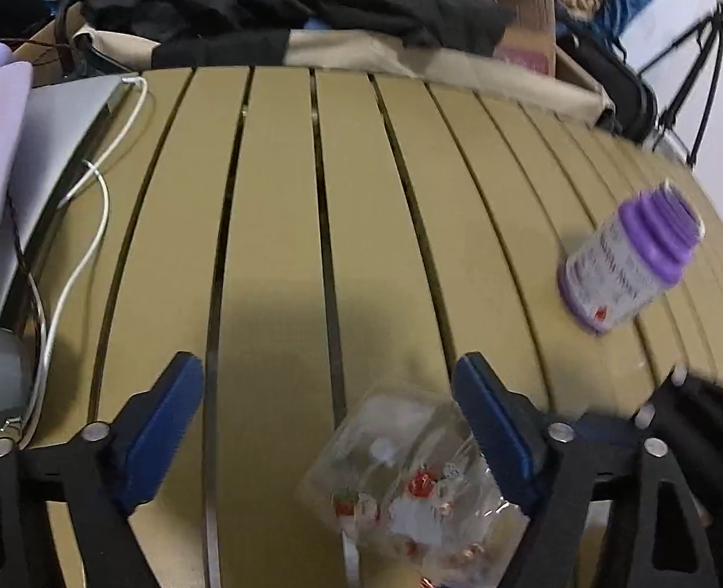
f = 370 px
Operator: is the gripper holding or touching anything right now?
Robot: its fingers are open with nothing held between them, though the right one overlaps a clear printed plastic bag and may be touching it.
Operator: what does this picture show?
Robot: a gripper with dark blue pads is over a tan slatted table, with a clear plastic bag with red and white prints, a purple and white bottle and some white cable on it.
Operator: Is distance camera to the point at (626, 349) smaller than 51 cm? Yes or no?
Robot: Yes.
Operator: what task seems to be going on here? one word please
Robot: grasping
